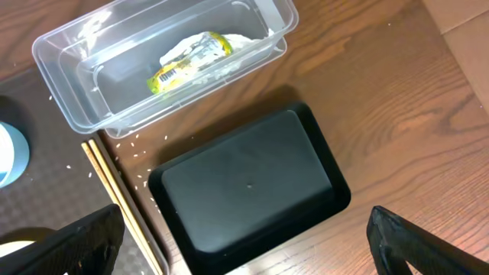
If the camera pans steadily, which direction, right or left, keeps the light blue bowl at (14, 146) in view the longest?

left

Which side edge of the frame is the light blue bowl at (14, 146) closest to: right or left?

left

